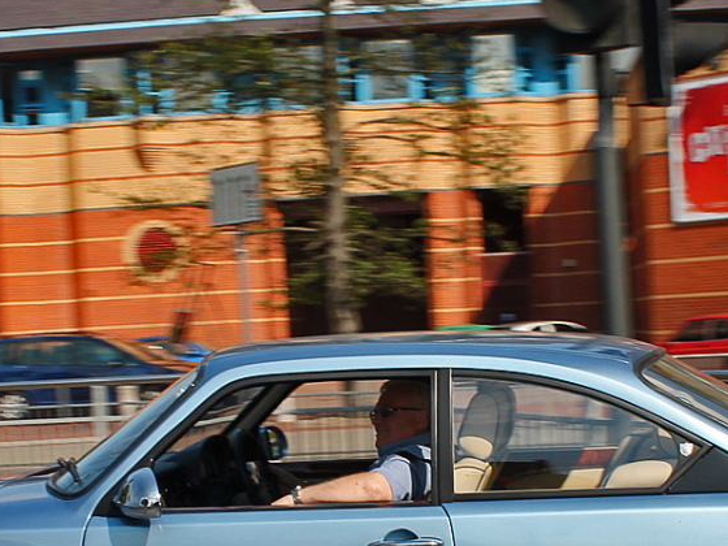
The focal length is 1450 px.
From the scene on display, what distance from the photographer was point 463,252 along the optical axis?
17.5m

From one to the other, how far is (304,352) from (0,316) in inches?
1348

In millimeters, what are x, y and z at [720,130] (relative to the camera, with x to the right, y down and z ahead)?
(7122, -2829, 29433)

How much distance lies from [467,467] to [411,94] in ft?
42.7

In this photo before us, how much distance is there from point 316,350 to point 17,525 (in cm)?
112

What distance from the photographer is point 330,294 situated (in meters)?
16.5

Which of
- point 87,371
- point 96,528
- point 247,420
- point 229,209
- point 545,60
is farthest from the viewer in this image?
point 545,60

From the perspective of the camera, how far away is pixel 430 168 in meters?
32.3

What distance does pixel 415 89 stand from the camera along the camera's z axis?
16812 millimetres

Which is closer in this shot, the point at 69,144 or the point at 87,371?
the point at 87,371

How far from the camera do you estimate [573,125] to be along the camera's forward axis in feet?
119

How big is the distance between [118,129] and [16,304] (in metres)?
5.44

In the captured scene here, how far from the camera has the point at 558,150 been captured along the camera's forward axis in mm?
36811

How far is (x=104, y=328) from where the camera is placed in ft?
122

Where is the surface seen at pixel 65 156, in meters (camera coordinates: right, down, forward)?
(-7.66, -2.98, 37.21)

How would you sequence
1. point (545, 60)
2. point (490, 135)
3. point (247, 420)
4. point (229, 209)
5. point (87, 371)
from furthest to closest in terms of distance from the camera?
point (545, 60) > point (87, 371) > point (490, 135) > point (229, 209) > point (247, 420)

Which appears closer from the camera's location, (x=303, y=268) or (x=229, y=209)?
(x=229, y=209)

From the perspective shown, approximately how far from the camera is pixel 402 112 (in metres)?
16.3

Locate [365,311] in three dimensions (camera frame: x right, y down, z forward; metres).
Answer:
(0.05, 1.03, 38.93)

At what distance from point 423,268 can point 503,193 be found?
4.81ft

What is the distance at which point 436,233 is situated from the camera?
1731 cm

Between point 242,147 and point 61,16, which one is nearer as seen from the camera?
point 242,147

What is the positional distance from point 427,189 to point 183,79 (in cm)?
425
